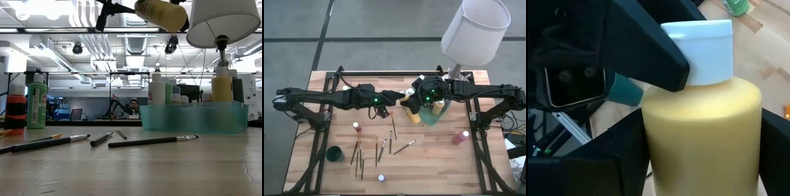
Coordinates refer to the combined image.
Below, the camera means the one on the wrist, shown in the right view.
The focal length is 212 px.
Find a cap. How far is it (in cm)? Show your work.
Position in the image: (700, 53)
Opposite edges: (696, 21), (700, 85)
Apparent size = sqrt((700 - 696)^2 + (85 - 21)^2) = 64 px
True size ≈ 2.3 cm
Distance = focal length * true size / apparent size = 212 * 2.3 / 64 = 7.6 cm
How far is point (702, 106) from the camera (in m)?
0.072
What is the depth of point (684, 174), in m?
0.075
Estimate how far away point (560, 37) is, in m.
0.091
